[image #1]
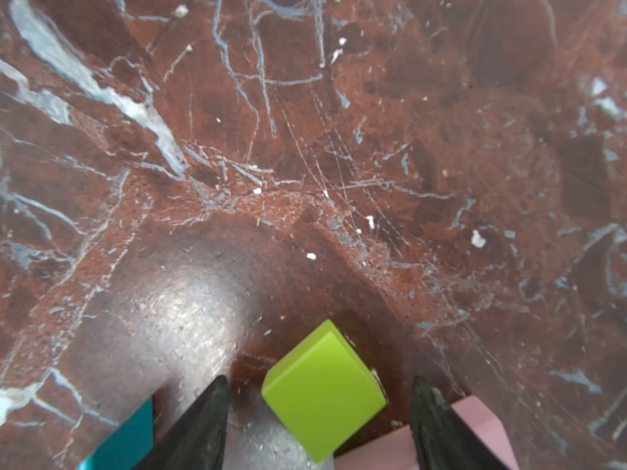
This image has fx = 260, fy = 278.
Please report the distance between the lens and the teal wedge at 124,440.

84 millimetres.

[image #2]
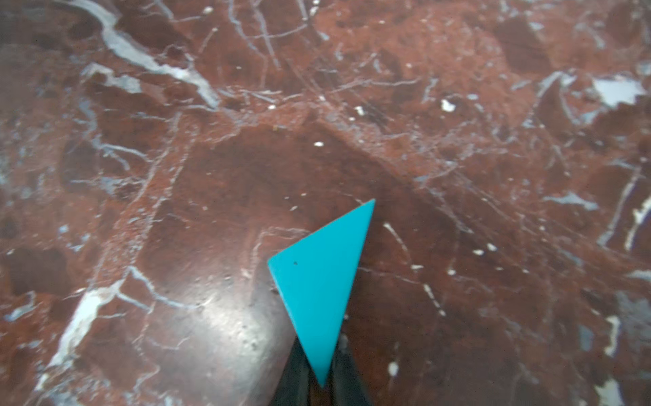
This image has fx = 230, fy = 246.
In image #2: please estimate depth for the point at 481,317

96 millimetres.

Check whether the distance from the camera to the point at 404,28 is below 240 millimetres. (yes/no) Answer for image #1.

Yes.

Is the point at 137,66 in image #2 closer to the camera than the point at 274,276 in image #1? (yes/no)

No.

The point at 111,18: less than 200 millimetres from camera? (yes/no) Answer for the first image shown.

Yes.

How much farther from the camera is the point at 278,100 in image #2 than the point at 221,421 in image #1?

32 millimetres.

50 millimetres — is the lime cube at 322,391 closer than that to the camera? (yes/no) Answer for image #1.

No.

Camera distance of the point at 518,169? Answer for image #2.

105 millimetres.

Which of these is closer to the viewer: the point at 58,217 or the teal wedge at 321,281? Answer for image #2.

The teal wedge at 321,281.

